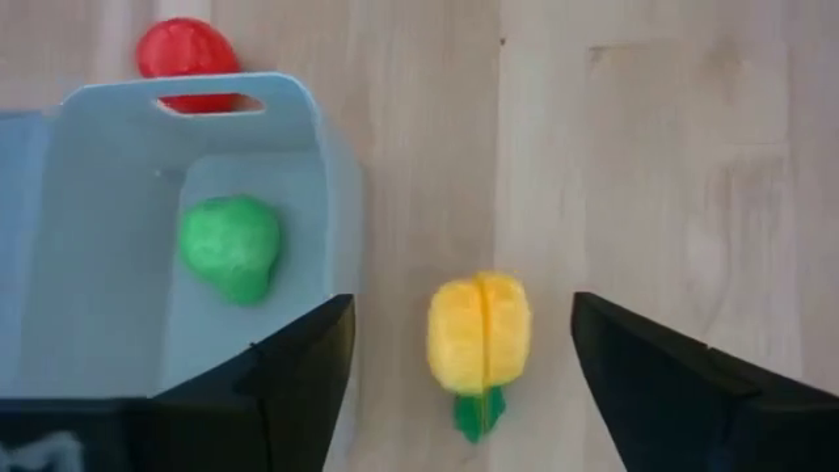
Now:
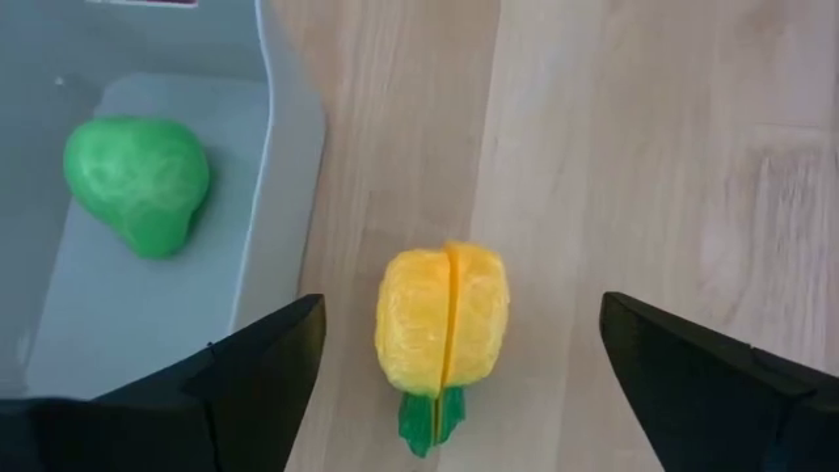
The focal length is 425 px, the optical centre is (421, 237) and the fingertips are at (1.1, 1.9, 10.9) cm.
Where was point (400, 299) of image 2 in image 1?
[444, 323]
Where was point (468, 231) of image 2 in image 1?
[493, 259]
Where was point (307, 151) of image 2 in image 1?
[357, 210]
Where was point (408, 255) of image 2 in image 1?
[447, 286]
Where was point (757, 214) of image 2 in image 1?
[731, 220]
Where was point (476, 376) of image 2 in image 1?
[510, 378]
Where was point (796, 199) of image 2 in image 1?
[764, 205]
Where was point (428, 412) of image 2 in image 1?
[475, 408]
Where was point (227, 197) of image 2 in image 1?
[295, 250]
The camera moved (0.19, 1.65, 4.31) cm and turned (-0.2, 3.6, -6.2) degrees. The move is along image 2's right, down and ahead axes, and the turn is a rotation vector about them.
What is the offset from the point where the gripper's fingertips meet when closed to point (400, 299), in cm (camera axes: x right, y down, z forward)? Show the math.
Match in image 1: (444, 323)
Lens distortion: small
With the camera's turn undone = (444, 323) rotated by (0.2, -3.6, 6.2) degrees = (408, 322)
Parallax in y = 322 − 299 = 23 px
Pixels from centre = 322 − 237 = 85 px
Depth = (focal length × move down − pixels from centre × move ahead) / parallax = (425 × 1.65 − 85 × 4.31) / 23 = (701.25 − 366.35) / 23 = 334.9 / 23 = 14.6 cm
Right of the camera = (x − centre x) × depth / focal length = (400 − 421) × 14.6 / 425 = -0.7 cm
Down from the camera = (y − centre y) × depth / focal length = (299 − 237) × 14.6 / 425 = 2.1 cm
From the fingertips = (right, down, depth) − fingertips = (-0.7, 2.1, 14.6) − (1.1, 1.9, 10.9) = (-1.8, 0.2, 3.7) cm
Between the fingers? no
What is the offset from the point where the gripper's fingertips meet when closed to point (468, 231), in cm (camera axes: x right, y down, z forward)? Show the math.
Match in image 1: (493, 259)
Lens distortion: small
With the camera's turn undone = (493, 259) rotated by (0.2, -3.6, 6.2) degrees = (463, 263)
Parallax in y = 263 − 231 = 32 px
Pixels from centre = 263 − 237 = 26 px
Depth = (focal length × move down − pixels from centre × move ahead) / parallax = (425 × 1.65 − 26 × 4.31) / 32 = (701.25 − 112.06) / 32 = 589.19 / 32 = 18.4 cm
Right of the camera = (x − centre x) × depth / focal length = (468 − 421) × 18.4 / 425 = 2.0 cm
Down from the camera = (y − centre y) × depth / focal length = (231 − 237) × 18.4 / 425 = -0.3 cm
From the fingertips = (right, down, depth) − fingertips = (2.0, -0.3, 18.4) − (1.1, 1.9, 10.9) = (0.9, -2.2, 7.5) cm
Between the fingers? no
